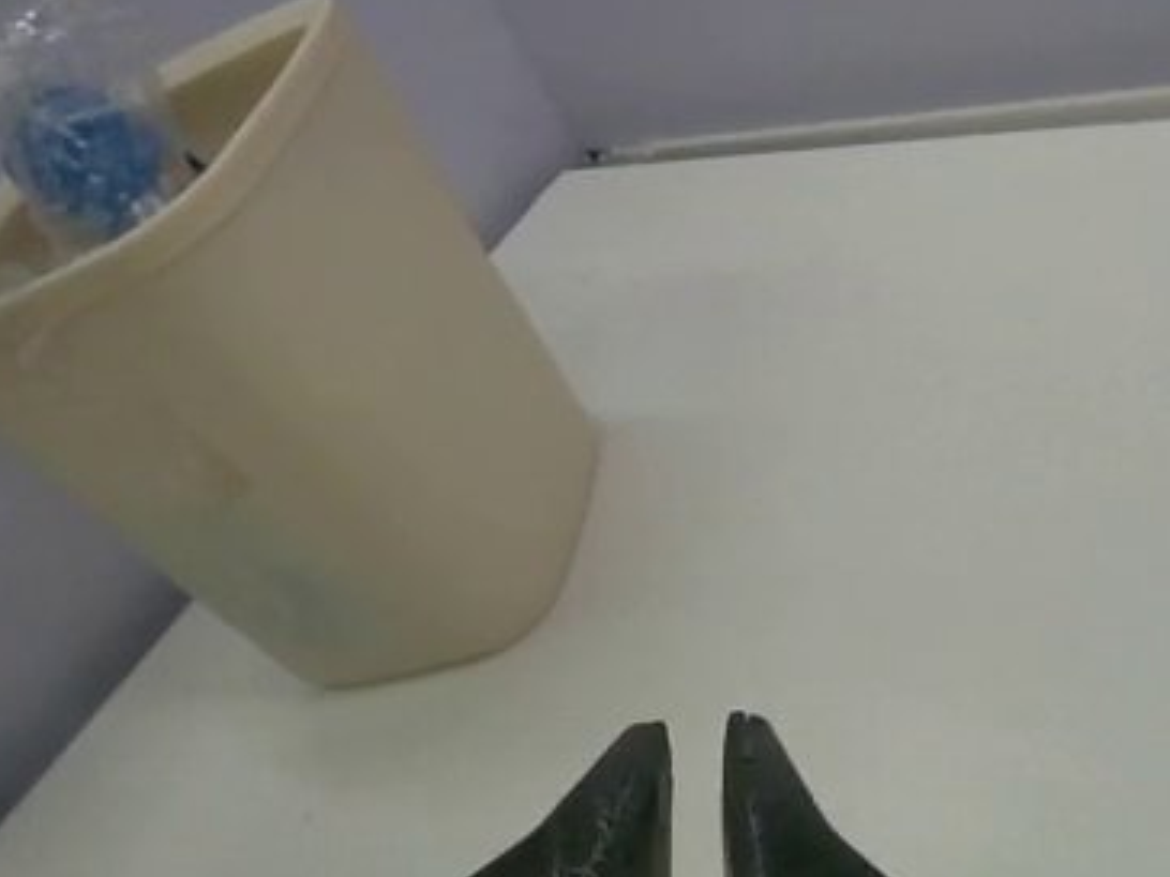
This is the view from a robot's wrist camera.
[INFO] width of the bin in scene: 20.8cm.
